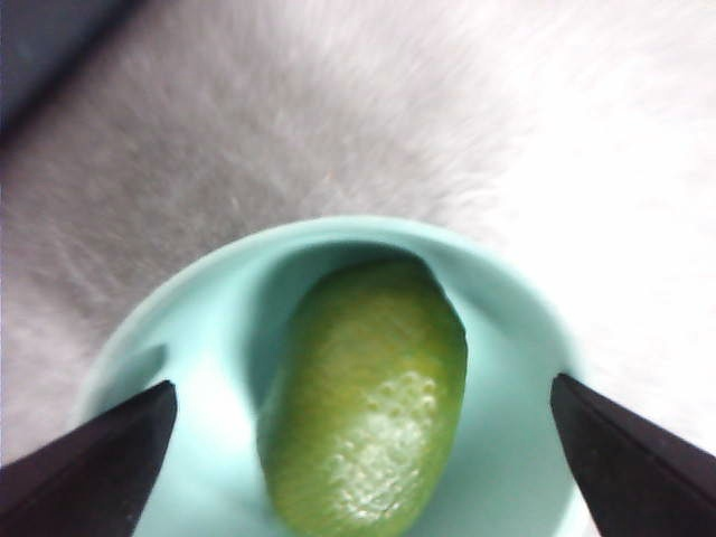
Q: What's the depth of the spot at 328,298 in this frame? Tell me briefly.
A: Around 5.2 in.
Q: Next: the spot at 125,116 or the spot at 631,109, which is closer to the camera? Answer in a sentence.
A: The spot at 125,116 is closer.
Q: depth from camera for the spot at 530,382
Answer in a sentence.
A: I'd estimate 6.5 in.
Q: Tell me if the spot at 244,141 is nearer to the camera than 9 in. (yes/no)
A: yes
